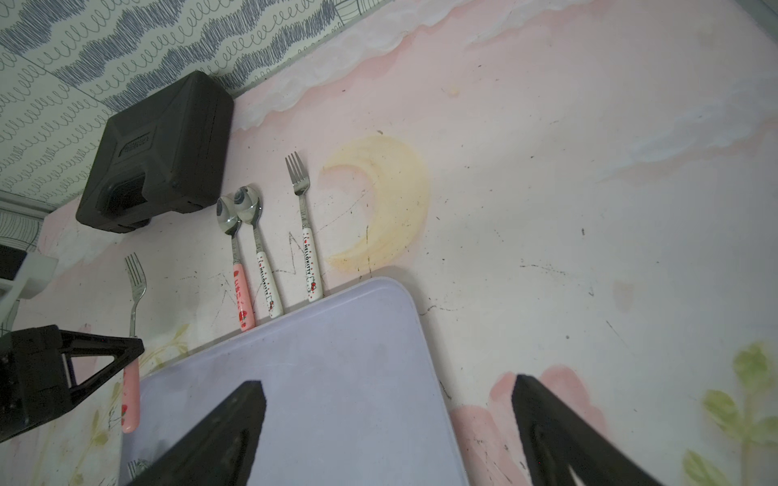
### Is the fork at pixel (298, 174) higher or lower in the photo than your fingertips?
In the photo, the fork at pixel (298, 174) appears higher than the fingertips.

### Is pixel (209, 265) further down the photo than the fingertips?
No.

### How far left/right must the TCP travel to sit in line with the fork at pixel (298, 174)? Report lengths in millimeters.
Should be 115 mm left.

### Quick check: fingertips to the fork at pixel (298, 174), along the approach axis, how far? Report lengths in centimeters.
28.7 cm in the pointing direction.

